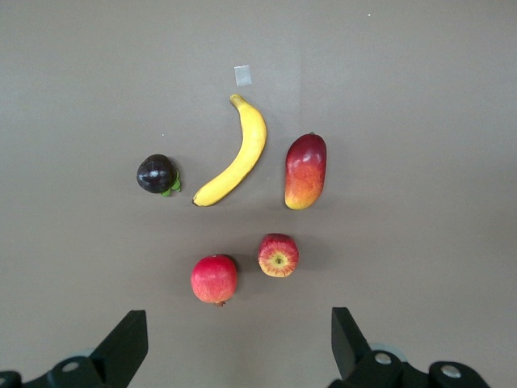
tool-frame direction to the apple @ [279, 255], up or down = Down.
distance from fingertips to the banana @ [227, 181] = 34.6 centimeters.
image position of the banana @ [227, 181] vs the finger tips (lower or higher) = Higher.
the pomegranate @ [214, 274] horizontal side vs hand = Left.
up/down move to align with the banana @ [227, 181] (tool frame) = Up 5.8 centimeters.
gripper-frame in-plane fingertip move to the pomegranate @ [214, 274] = Left 6.5 centimeters, down 9.0 centimeters.
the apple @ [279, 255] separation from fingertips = 33.3 centimeters.
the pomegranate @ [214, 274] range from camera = 50.2 centimeters.
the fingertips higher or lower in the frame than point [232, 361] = Higher.
